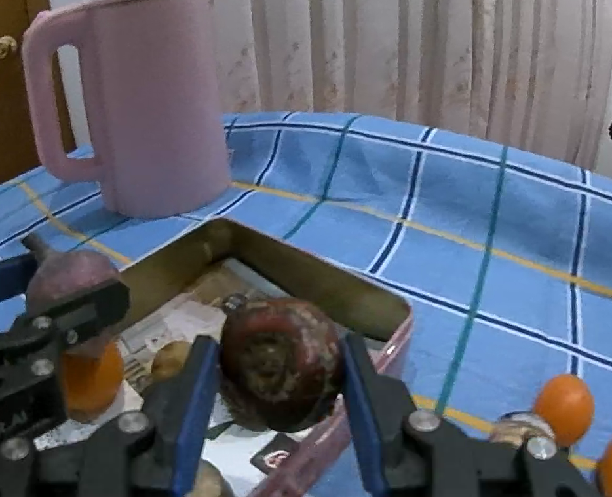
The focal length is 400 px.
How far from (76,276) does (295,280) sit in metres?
0.134

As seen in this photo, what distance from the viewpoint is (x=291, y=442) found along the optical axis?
17.6cm

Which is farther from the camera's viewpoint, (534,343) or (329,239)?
(329,239)

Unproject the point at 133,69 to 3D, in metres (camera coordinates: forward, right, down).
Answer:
(0.290, -0.142, -0.151)

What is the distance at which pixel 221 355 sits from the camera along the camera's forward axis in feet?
0.378

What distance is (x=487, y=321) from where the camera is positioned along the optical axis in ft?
0.797

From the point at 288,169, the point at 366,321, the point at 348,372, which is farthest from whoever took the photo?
the point at 288,169

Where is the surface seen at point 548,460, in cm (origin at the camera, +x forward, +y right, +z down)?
(6.3, 5.1, 4.3)

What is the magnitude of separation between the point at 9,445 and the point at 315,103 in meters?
1.151

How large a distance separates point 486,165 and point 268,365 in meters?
0.291

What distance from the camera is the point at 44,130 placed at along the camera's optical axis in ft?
0.921

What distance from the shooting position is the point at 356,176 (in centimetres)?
36.9

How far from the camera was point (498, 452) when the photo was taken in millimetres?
72

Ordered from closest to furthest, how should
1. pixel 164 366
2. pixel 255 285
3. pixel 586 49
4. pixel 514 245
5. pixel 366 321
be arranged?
1. pixel 164 366
2. pixel 366 321
3. pixel 255 285
4. pixel 514 245
5. pixel 586 49

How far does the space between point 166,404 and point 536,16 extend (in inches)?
75.01

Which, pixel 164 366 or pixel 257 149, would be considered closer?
pixel 164 366

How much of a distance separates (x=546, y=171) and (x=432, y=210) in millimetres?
112

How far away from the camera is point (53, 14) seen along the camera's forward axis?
23.5cm

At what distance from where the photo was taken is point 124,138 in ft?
1.054

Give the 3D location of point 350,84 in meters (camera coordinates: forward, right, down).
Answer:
(1.173, 0.146, -0.508)

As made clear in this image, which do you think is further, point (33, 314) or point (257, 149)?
point (257, 149)

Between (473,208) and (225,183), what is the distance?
241mm

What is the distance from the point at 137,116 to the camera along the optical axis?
31.2 cm
